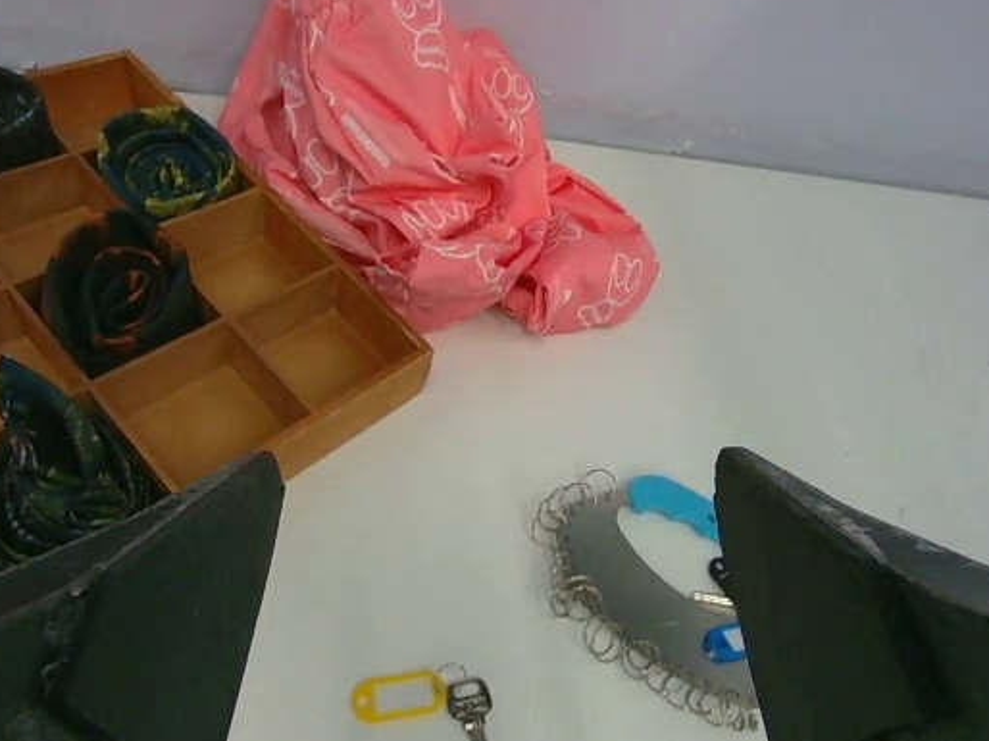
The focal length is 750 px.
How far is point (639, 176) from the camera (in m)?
0.709
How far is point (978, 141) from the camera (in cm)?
82.4
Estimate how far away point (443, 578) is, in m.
0.434
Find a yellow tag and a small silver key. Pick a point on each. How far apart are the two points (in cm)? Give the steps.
Yellow tag: pixel (389, 697), depth ~ 38.7 cm
Small silver key: pixel (470, 701), depth ~ 39.5 cm
Difference in the image plane ~ 4.2 cm
Depth difference = 39.5 - 38.7 = 0.8 cm
Straight-line distance = sqrt(difference in the image plane**2 + depth difference**2) = sqrt(4.2**2 + 0.8**2) = 4.3 cm
